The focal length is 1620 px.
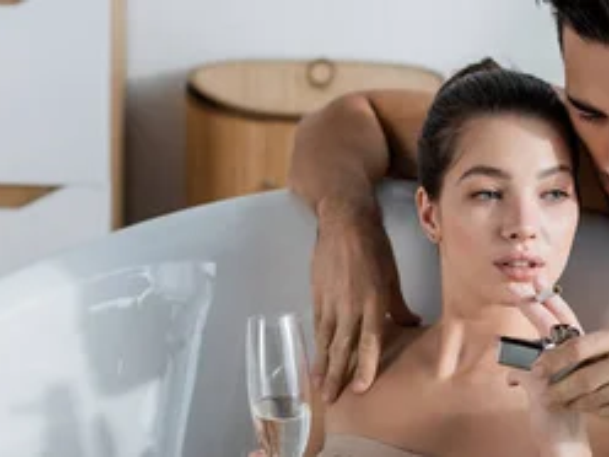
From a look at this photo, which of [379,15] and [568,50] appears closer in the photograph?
[568,50]

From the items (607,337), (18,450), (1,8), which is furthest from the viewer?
(1,8)

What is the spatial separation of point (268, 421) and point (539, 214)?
31 centimetres

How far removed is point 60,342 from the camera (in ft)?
5.90

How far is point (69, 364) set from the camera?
5.93 feet

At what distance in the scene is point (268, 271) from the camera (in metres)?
1.93

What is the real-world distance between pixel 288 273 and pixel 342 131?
0.60 feet

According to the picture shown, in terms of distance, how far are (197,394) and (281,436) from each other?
0.44m

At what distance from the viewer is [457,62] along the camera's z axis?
2.97 metres

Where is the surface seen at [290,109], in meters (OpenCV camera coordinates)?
(-0.02, -0.20, 2.73)

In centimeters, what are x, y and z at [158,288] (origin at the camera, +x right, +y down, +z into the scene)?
(-17, 7, 188)

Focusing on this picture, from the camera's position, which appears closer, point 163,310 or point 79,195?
point 163,310

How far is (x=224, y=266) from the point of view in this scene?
1.92 metres

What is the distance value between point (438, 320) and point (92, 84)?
43.5 inches

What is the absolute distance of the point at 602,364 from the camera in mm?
1313

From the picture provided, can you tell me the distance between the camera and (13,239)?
2805mm

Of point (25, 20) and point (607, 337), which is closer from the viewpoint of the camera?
point (607, 337)

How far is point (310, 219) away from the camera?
193 centimetres

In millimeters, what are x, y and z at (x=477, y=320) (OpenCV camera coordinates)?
(169, 90, 1575)

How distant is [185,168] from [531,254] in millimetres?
1602

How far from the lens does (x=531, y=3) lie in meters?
2.87

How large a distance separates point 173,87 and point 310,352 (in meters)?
1.29

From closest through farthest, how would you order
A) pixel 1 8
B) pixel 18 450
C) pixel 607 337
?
pixel 607 337
pixel 18 450
pixel 1 8
